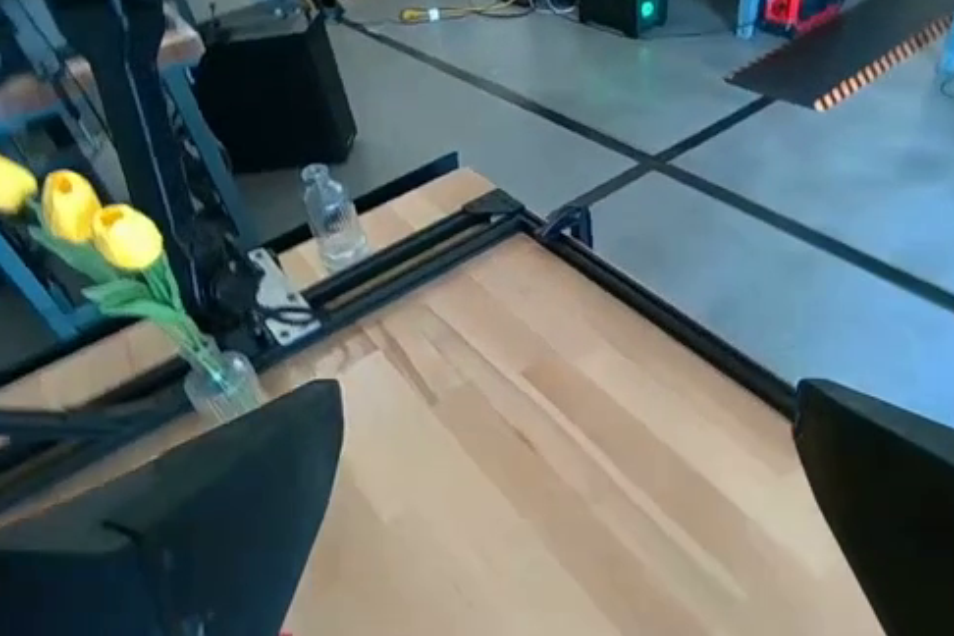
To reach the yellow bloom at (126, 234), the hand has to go left.
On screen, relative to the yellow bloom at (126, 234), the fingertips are lower.
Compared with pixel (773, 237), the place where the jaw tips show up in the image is lower.
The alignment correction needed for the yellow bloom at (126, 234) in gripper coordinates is 243 millimeters left and 42 millimeters down.
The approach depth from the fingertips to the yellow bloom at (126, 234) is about 279 millimeters.
